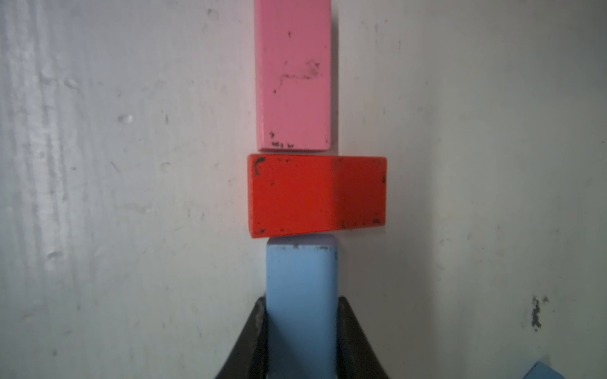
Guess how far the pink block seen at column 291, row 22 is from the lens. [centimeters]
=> 7.8 cm
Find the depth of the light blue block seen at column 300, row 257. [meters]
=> 0.081 m
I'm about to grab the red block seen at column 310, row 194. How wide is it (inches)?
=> 1.1 in
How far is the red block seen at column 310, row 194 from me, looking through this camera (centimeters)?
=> 8.5 cm
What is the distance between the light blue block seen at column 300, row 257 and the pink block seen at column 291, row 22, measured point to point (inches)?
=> 3.2 in
